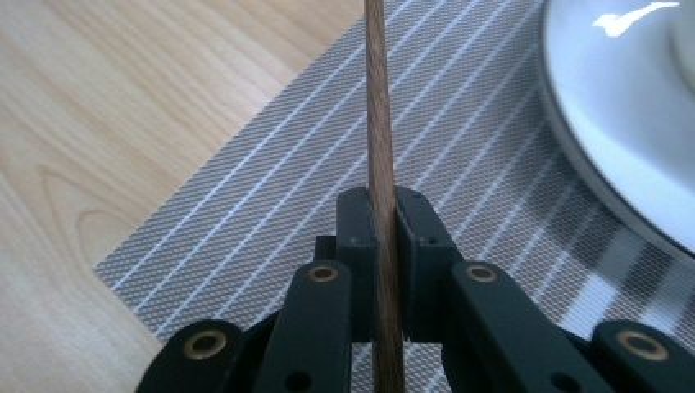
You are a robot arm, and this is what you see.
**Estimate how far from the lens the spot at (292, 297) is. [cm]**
6.4 centimeters.

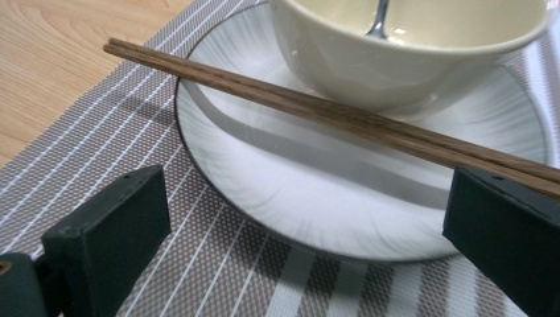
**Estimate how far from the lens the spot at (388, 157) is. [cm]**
14.9 centimeters.

